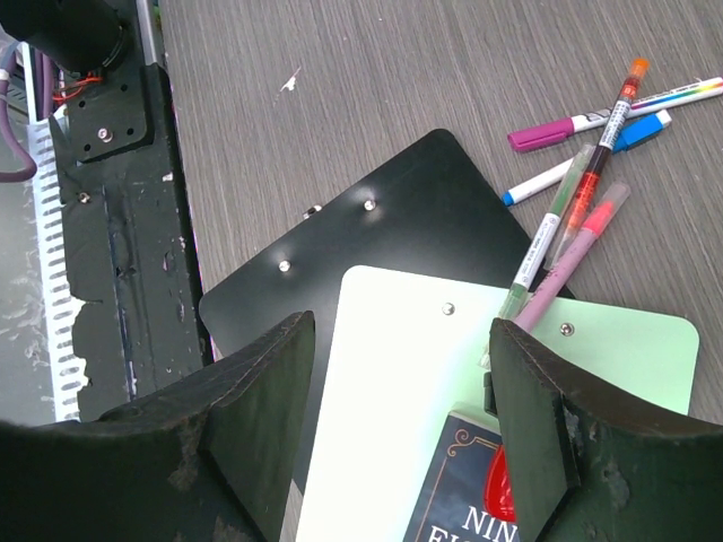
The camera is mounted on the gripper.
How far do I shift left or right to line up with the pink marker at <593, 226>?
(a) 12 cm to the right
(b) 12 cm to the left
a
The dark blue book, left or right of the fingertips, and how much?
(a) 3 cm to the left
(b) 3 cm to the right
b
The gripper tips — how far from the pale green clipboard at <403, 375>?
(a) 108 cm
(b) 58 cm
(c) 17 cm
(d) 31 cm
c
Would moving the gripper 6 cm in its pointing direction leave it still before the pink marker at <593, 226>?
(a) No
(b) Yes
b
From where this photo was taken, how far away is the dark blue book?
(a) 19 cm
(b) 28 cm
b
